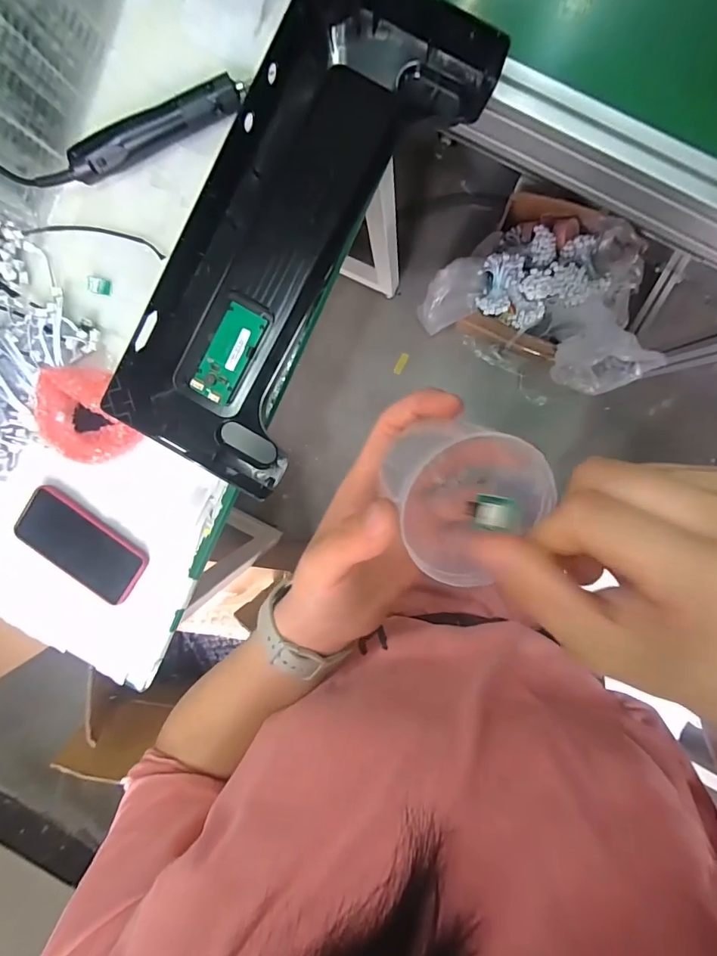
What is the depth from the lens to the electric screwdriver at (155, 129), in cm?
50.0
